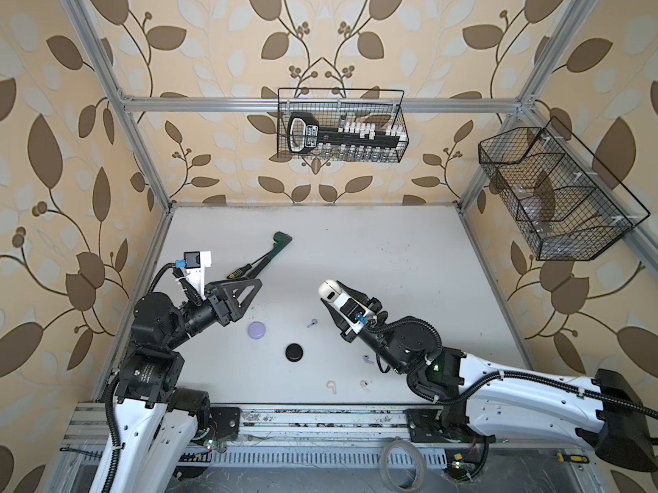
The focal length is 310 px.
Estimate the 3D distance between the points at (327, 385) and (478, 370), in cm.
40.1
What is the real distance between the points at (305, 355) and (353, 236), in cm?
47.2
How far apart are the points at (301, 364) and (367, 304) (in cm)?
34.8
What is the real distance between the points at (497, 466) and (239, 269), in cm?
81.6
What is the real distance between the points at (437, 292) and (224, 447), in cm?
73.3
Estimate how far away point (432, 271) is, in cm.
103.7
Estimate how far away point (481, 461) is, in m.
0.699
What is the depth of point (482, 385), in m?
0.499
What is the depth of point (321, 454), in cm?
71.9
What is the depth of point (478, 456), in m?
0.708
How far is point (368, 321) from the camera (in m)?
0.528
